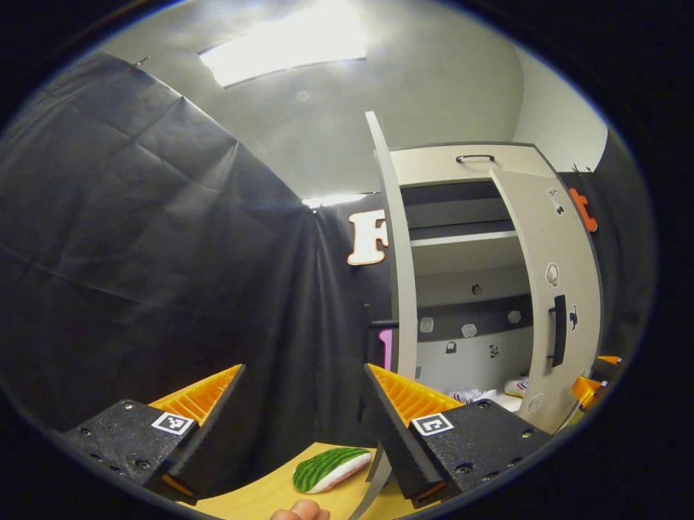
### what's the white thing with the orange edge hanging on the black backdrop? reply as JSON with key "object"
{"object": "letter F"}

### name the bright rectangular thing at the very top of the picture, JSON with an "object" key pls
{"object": "ceiling light"}

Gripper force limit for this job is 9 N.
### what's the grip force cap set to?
9 N

### Tell me how far it is between pixel <501, 281> and the spot at <460, 163>. Measure in centimetres. Leave out the unit.
40.9

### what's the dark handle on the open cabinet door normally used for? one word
Pulling

